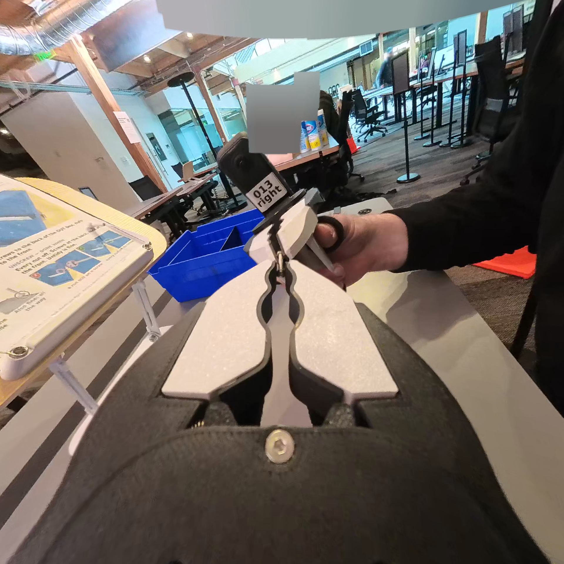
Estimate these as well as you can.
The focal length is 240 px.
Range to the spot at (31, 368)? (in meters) 0.216
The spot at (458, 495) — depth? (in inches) 1.7
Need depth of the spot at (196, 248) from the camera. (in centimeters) 68.0
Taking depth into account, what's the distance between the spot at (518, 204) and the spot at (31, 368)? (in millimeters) 561
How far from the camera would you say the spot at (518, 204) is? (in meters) 0.299
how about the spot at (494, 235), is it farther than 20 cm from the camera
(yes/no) Yes.
